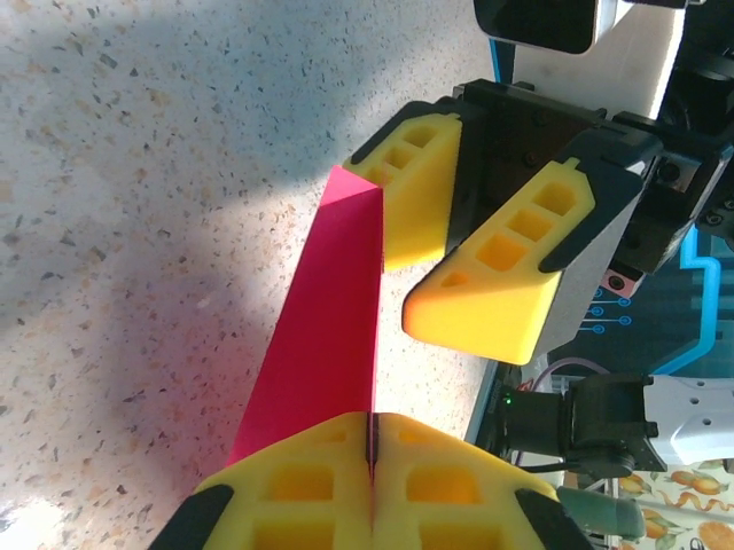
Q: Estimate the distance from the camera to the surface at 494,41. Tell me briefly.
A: 21.5 inches.
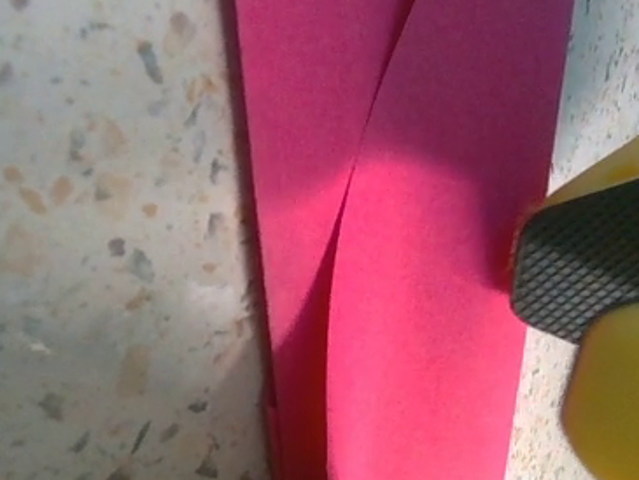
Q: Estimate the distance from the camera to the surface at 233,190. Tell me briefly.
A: 2.8 inches.
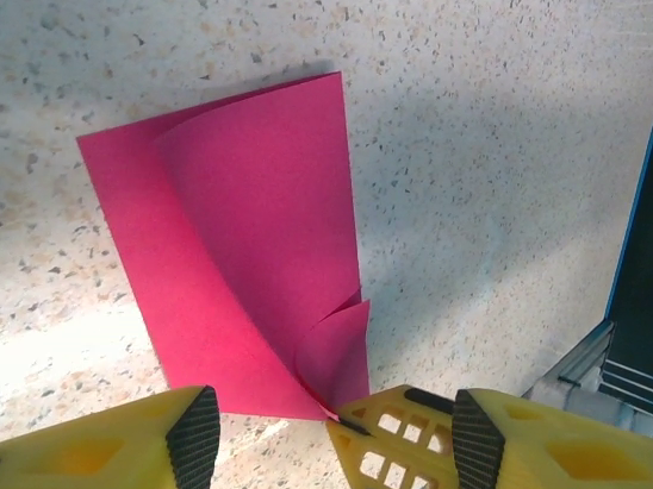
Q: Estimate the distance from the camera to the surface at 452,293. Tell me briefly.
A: 11.5 inches.
